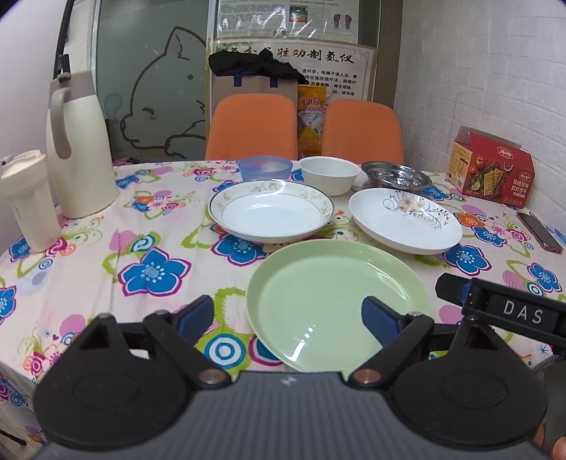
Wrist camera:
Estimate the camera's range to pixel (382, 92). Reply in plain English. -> Estimated at 1334 millimetres.
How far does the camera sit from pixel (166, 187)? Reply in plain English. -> Approximately 475 millimetres.
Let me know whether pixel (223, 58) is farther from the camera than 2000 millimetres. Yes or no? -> No.
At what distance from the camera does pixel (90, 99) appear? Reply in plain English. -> Close to 299 millimetres.
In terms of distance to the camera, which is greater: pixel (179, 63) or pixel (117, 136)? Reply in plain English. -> Pixel (117, 136), it's more distant.
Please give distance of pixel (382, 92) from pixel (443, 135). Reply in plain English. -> My estimate is 596 millimetres.
